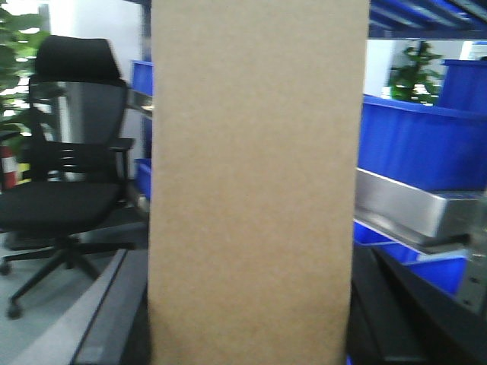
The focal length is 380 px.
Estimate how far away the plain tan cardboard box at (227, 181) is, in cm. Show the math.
True size ≈ 4.7 cm
Endpoints: (152, 180), (353, 183)
Size in the image = √((353 - 152)² + (183 - 180)²) = 201 px
Depth = focal length × true size / size in the image = 380 × 4.7 / 201 = 8.9 cm
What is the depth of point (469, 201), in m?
0.742
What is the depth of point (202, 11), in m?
0.084
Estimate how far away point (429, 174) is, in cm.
77.2
